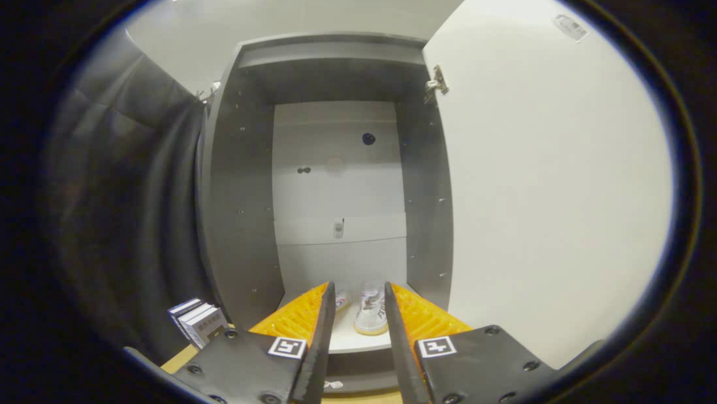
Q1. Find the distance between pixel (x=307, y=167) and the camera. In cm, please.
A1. 54.6

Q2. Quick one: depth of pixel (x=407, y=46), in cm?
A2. 30.8

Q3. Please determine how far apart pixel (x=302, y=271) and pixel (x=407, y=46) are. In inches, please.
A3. 25.7

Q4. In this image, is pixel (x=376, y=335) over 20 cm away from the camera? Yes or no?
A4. Yes

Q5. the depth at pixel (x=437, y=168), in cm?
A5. 36.1

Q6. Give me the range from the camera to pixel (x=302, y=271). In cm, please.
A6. 52.8

